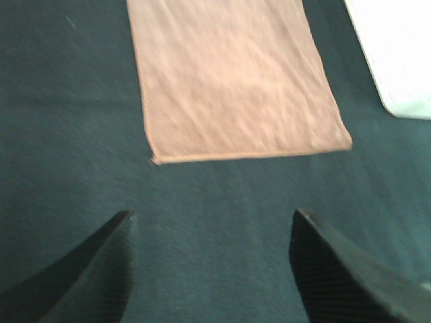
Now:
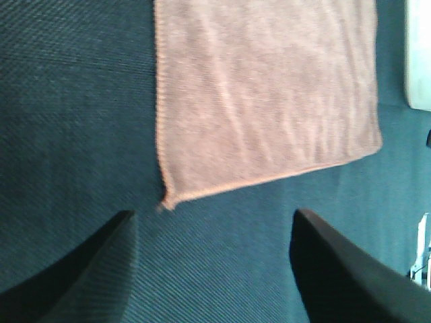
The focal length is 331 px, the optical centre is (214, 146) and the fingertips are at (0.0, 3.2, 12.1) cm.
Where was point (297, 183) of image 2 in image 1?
[261, 162]
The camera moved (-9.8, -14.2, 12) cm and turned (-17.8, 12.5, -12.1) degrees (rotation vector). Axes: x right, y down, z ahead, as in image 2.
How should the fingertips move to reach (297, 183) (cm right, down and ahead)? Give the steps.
In image 1: (261, 162)
Lens distortion: small
Without the rotation = (261, 162) rotated by (17.8, -12.5, 12.1) degrees = (195, 60)
Disparity in y = 60 - 183 = -123 px
Pixels from centre = 60 - 146 = -86 px
Depth = (focal length * move down - pixels from centre * move ahead) / disparity = (331 * (-14.2) - (-86) * 12) / (-123) = (-4700.2 - (-1032)) / (-123) = -3668.2 / (-123) = 29.8 cm
Right of the camera = (x - centre x) * depth / focal length = (297 - 214) * 29.8 / 331 = 7.5 cm
Down from the camera = (y - centre y) * depth / focal length = (183 - 146) * 29.8 / 331 = 3.3 cm
Offset = (right, down, depth) - fingertips = (7.5, 3.3, 29.8) - (0.0, 3.2, 12.1) = (7.5, 0.1, 17.7) cm
Between the fingers? no
